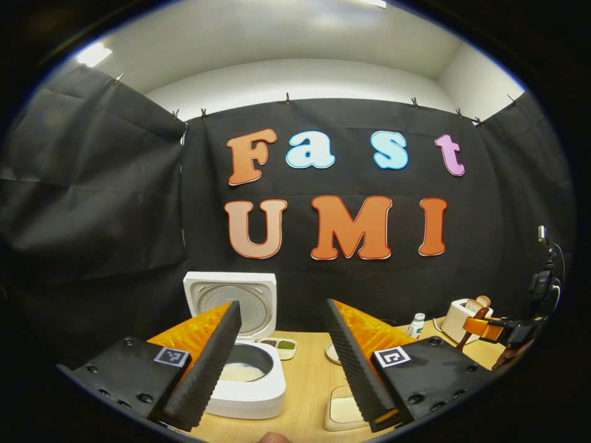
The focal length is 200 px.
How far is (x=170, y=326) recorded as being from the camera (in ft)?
2.376

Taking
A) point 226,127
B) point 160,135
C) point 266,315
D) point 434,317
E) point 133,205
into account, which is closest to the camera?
point 266,315

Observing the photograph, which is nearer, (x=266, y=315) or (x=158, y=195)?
(x=266, y=315)

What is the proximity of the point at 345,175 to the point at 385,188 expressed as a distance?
200 mm

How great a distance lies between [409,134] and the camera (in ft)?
2.701

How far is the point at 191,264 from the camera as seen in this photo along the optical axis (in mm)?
973

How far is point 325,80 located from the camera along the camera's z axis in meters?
1.011

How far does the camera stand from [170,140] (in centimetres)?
89.8

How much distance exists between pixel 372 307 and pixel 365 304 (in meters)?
0.041

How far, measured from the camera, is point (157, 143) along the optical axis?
0.796m

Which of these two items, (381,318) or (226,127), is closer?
(381,318)

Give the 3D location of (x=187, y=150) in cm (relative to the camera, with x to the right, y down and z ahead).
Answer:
(-64.1, -49.2, 98.6)

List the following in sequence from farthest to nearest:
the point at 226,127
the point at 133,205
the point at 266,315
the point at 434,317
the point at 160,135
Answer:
the point at 226,127 → the point at 160,135 → the point at 434,317 → the point at 133,205 → the point at 266,315

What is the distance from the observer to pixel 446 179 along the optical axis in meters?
0.777

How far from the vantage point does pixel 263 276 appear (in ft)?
1.493

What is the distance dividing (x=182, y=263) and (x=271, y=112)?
1.079 meters

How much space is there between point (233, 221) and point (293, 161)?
1.447 feet

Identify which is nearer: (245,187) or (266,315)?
(266,315)

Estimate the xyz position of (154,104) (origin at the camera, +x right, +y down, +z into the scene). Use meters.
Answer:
(-0.764, -0.752, 0.689)

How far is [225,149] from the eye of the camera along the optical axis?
0.969 m

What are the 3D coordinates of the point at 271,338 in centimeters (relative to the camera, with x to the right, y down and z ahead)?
(-8.6, 51.5, 63.8)

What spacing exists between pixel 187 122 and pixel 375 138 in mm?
1155

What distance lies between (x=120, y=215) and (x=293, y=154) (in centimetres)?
84.6
